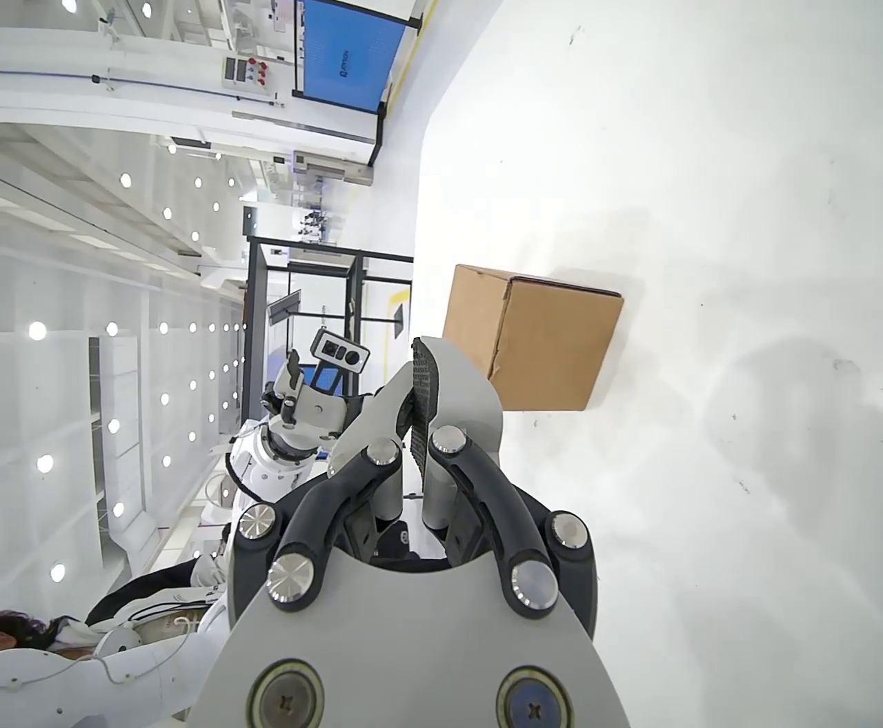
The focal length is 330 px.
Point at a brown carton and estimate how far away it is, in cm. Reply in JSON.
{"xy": [538, 337], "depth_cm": 19.7}
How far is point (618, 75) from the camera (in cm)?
20.3
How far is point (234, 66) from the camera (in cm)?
305.0
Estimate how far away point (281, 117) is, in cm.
335.5
